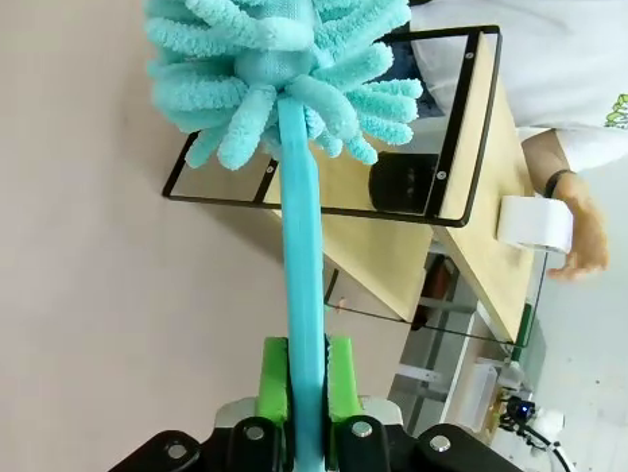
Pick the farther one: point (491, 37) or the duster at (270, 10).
Point (491, 37) is farther.
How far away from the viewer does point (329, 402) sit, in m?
Its depth is about 0.120 meters.
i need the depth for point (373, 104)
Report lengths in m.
0.145 meters, roughly.
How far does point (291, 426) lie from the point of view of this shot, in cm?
About 12.1 centimeters from the camera.
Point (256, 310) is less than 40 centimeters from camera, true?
no
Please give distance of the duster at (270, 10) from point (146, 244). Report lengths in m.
Best guess: 0.479 meters.
